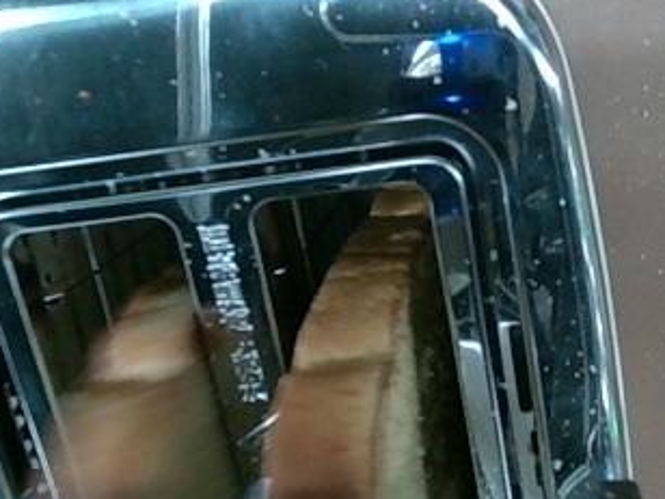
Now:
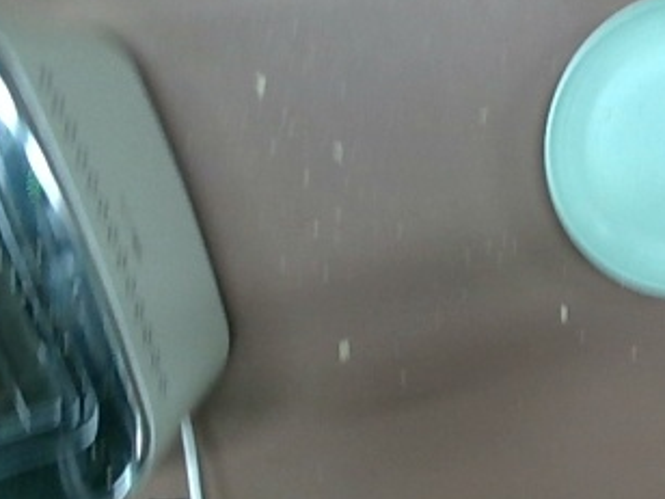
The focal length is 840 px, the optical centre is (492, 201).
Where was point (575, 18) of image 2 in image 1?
out of view
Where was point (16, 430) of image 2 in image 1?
out of view
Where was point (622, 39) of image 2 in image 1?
out of view
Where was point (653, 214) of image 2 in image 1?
out of view
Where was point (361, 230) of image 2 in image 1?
out of view
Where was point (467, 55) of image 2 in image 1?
out of view
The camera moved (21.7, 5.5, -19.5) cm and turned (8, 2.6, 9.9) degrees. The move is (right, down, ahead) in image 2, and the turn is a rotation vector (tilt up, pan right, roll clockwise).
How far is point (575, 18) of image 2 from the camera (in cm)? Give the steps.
Match in image 1: out of view, so can't triangulate
Depth by eye ≈ 54.9 cm
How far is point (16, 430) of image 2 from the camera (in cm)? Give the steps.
Match in image 1: out of view, so can't triangulate
Depth by eye ≈ 37.7 cm
